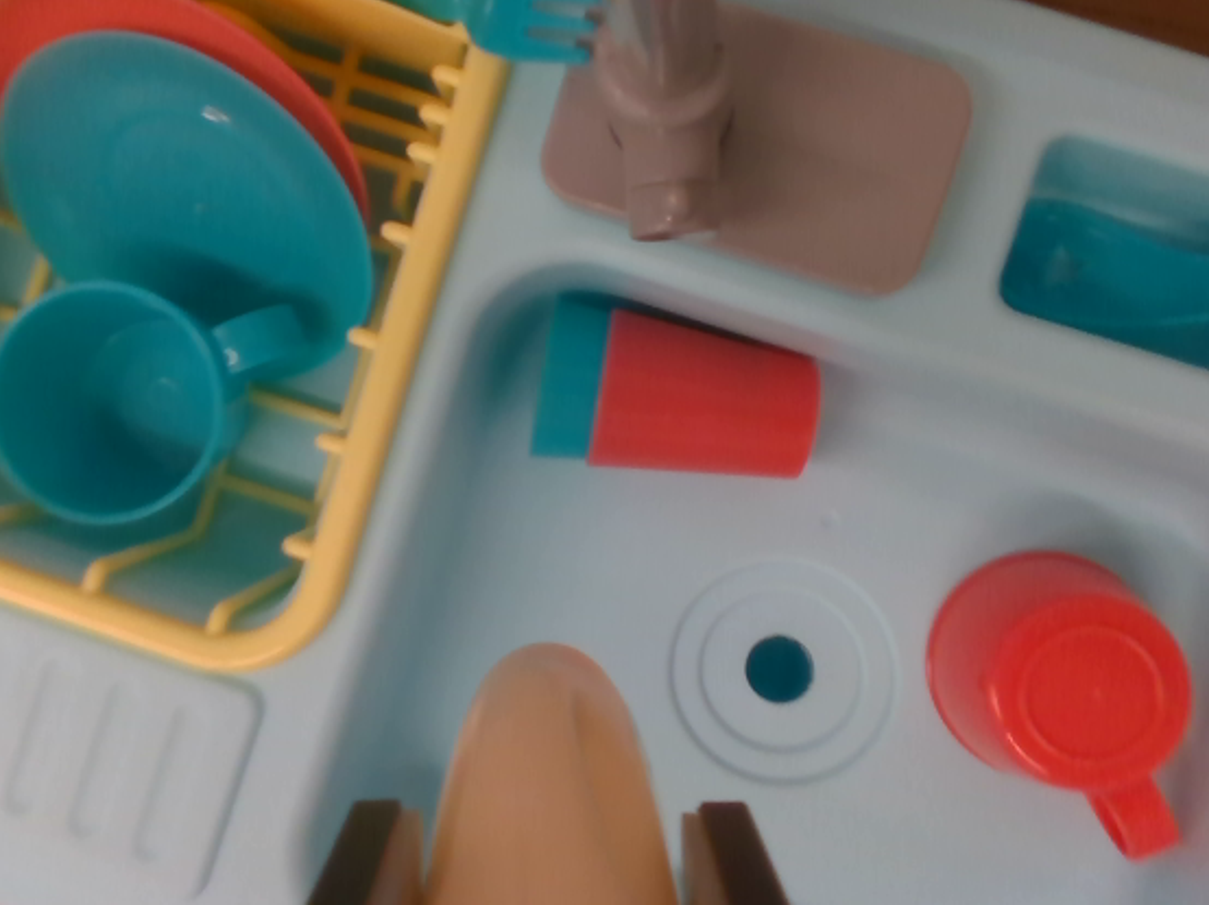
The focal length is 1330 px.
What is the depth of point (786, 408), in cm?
32.6
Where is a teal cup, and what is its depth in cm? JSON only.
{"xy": [116, 402], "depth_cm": 36.3}
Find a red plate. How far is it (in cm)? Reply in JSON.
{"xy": [44, 9], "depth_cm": 29.9}
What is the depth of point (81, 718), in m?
0.309
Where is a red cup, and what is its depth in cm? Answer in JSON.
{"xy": [1057, 677], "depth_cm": 30.7}
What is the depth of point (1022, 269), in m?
0.326
